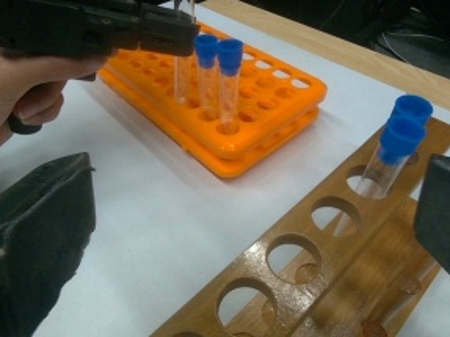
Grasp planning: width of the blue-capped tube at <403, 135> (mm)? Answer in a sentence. The real width of the blue-capped tube at <403, 135> is roughly 14mm.
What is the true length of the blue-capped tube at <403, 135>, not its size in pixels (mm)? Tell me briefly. Tip to tip, the blue-capped tube at <403, 135> measures about 44mm.
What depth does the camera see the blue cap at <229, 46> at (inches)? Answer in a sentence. Seen from the camera, the blue cap at <229, 46> lies at a depth of 8.5in.
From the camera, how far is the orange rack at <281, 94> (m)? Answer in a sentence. Looking through the camera, the orange rack at <281, 94> is about 0.303m away.
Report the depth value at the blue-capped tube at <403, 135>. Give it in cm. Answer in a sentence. The distance between the lens and the blue-capped tube at <403, 135> is 14.8cm.
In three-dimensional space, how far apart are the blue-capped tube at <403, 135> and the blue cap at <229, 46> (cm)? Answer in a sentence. The direct distance between the blue-capped tube at <403, 135> and the blue cap at <229, 46> works out to 11.6cm.
